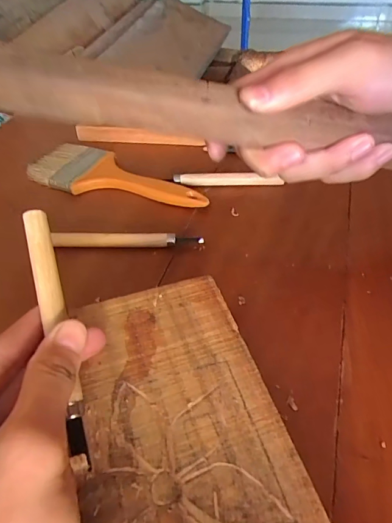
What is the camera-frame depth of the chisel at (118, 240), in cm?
30.8
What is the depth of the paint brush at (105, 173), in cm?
36.3
